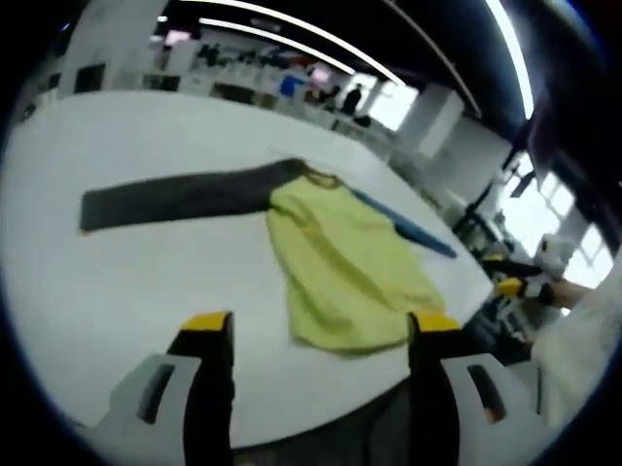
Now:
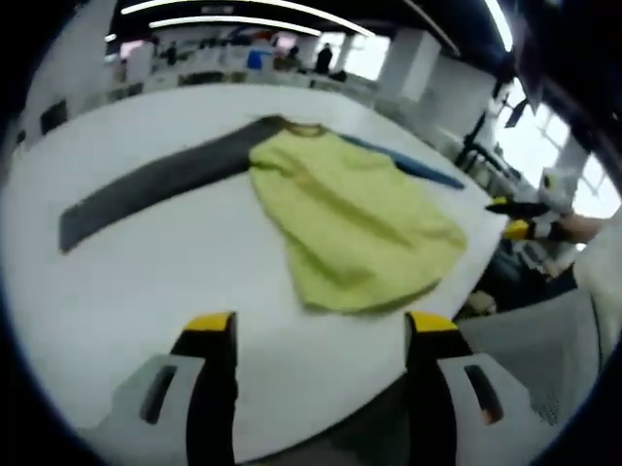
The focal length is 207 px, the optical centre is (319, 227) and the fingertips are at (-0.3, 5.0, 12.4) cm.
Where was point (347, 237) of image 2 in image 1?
[339, 289]
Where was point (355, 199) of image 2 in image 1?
[352, 257]
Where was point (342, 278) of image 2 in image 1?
[329, 322]
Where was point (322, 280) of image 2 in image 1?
[312, 321]
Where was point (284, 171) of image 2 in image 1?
[297, 219]
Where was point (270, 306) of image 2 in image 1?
[267, 333]
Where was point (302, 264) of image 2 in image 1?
[299, 305]
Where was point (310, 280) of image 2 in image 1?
[302, 319]
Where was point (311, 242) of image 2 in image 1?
[309, 288]
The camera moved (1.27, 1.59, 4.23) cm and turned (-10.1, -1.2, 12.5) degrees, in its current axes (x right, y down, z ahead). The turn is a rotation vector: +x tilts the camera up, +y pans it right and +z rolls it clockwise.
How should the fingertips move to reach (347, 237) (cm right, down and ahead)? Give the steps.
Same point in image 1: (339, 289)
Lens distortion: small
Without the rotation = (339, 289) rotated by (10.1, 1.2, -12.5) degrees = (351, 245)
Parallax in y = 245 - 237 = 8 px, too small to triangulate
Depth ≈ 22.6 cm
Right of the camera = (x - centre x) * depth / focal length = (347 - 319) * 22.6 / 207 = 3.1 cm
Down from the camera = (y - centre y) * depth / focal length = (237 - 227) * 22.6 / 207 = 1.1 cm
Offset = (right, down, depth) - fingertips = (3.1, 1.1, 22.6) - (-0.3, 5.0, 12.4) = (3.4, -3.9, 10.2) cm
Between the fingers? no
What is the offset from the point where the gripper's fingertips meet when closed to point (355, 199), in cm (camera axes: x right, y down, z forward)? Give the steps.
Same point in image 1: (352, 257)
Lens distortion: too large to triangulate
Depth ≈ 27.6 cm
Right of the camera = (x - centre x) * depth / focal length = (355 - 319) * 27.6 / 207 = 4.8 cm
Down from the camera = (y - centre y) * depth / focal length = (199 - 227) * 27.6 / 207 = -3.7 cm
Offset = (right, down, depth) - fingertips = (4.8, -3.7, 27.6) - (-0.3, 5.0, 12.4) = (5.1, -8.7, 15.2) cm
Between the fingers? no
